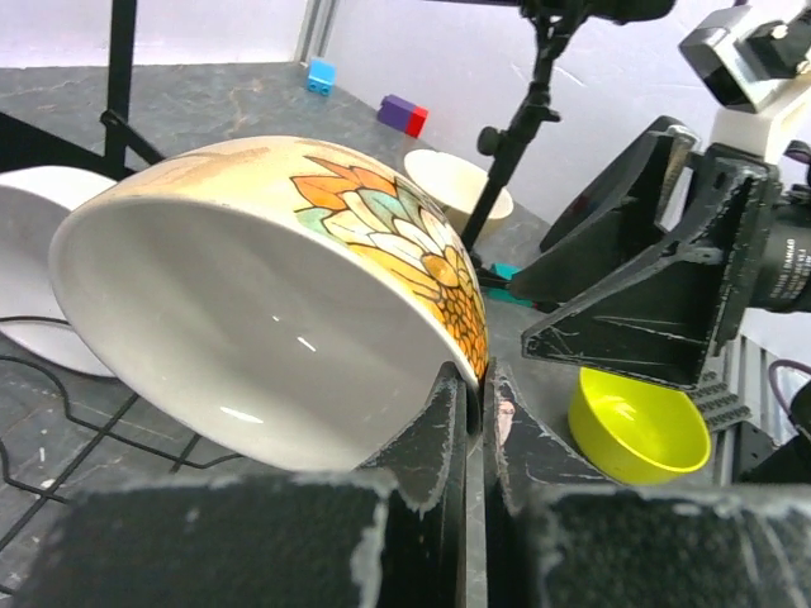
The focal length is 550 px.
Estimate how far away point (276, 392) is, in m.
0.191
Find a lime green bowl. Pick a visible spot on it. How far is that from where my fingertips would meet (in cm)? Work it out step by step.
Where the fingertips would meet: at (478, 374), depth ≈ 14.9 cm
Lime green bowl: at (639, 427), depth ≈ 45.4 cm
Ahead = object depth − fingertip depth = 45.4 − 14.9 = 30.5 cm
Right of the fingertips ≈ 13.0 cm
Down from the fingertips ≈ 8.3 cm
Total distance = √(ahead² + right² + down²) = √(30.5² + 13.0² + 8.3²) = 34.2 cm
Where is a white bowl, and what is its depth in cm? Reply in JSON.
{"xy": [4, 209], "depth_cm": 24.4}
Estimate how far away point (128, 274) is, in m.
0.155
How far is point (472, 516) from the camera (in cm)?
10.0
